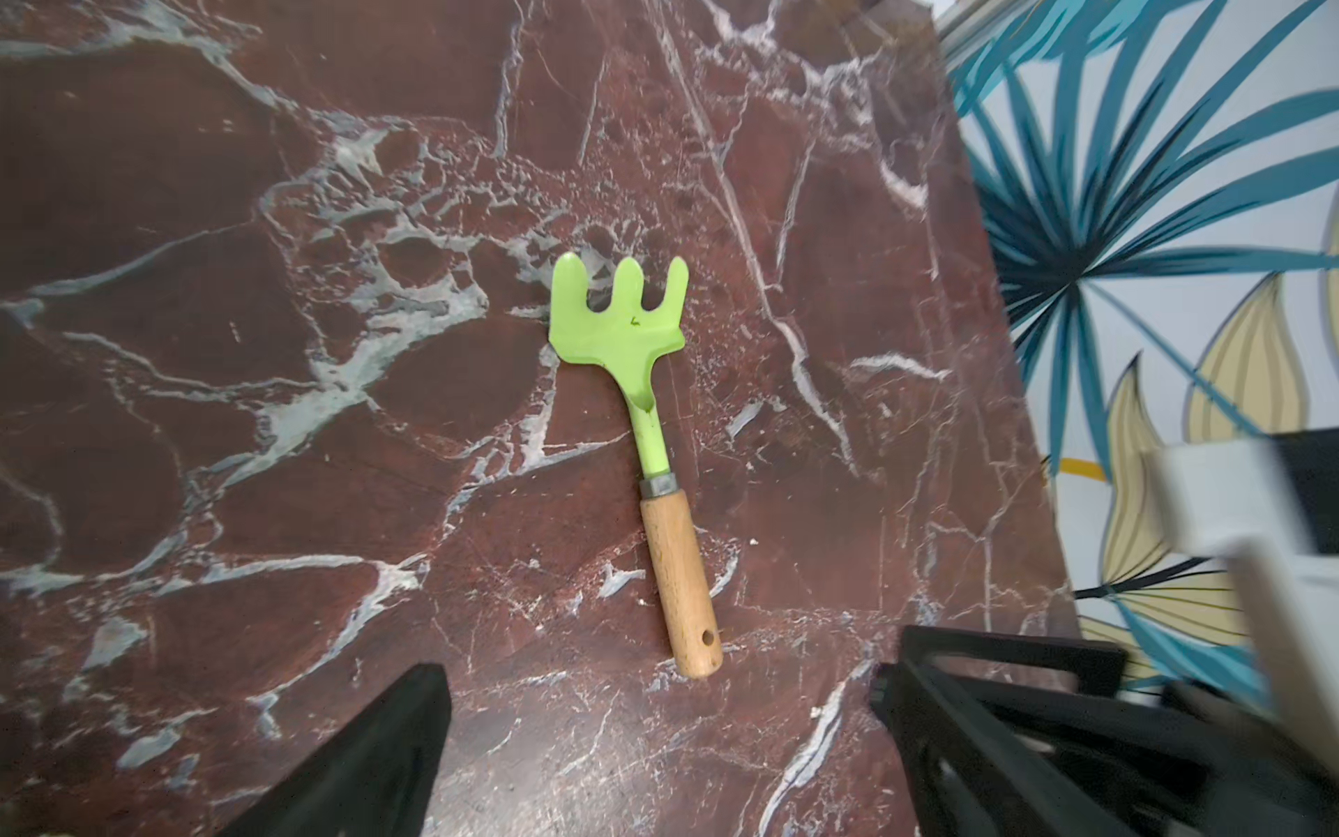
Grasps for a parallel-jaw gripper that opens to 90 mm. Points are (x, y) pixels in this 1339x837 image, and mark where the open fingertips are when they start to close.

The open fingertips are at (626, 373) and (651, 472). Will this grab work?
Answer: No

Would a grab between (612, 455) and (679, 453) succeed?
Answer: Yes

